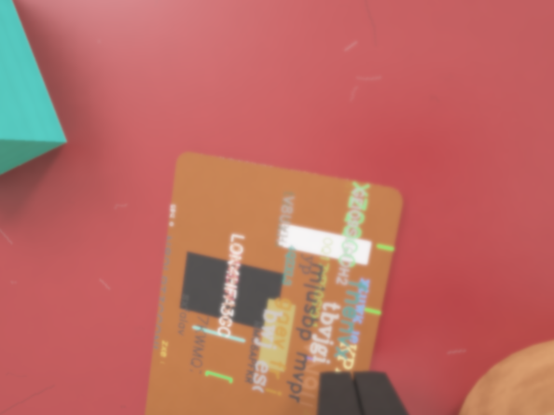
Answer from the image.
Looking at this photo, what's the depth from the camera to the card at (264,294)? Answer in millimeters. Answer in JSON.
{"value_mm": 108}

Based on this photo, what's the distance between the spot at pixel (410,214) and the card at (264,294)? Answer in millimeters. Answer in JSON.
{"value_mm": 39}

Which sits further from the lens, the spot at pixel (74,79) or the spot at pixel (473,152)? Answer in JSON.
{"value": "spot at pixel (74,79)"}

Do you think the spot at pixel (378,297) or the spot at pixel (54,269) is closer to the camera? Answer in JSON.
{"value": "spot at pixel (378,297)"}

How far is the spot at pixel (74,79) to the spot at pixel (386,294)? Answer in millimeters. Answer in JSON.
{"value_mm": 93}

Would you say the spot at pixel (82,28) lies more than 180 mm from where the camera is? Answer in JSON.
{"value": false}

